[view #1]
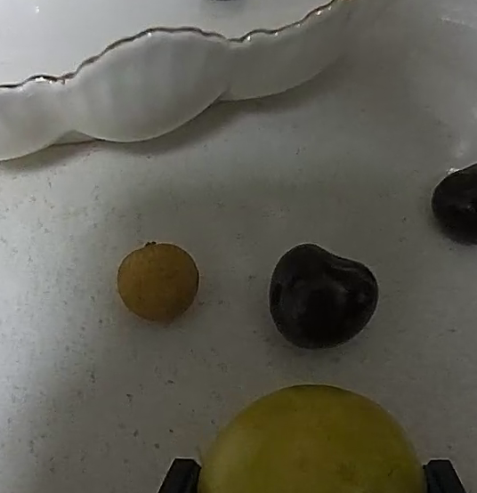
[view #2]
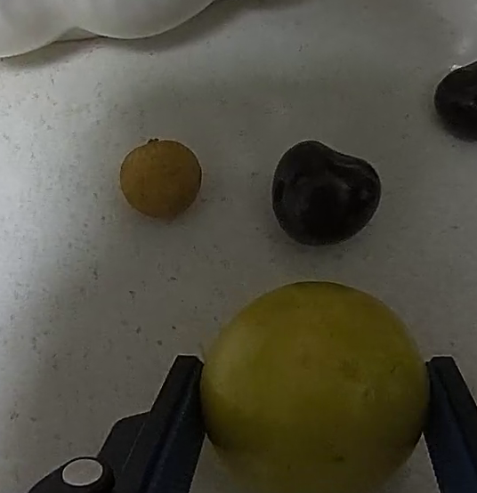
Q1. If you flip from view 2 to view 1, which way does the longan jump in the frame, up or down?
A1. Down.

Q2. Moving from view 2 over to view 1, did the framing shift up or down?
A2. Up.

